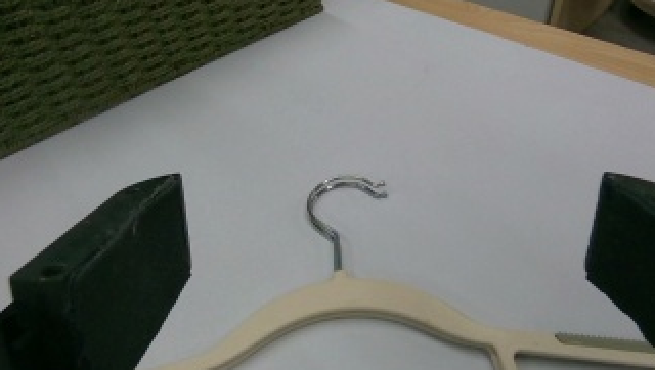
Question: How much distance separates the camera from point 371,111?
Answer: Approximately 36.4 cm.

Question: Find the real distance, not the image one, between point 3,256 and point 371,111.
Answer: Approximately 27.3 cm.

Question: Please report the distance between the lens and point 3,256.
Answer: Approximately 28.9 cm.

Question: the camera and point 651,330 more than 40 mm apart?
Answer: Yes.

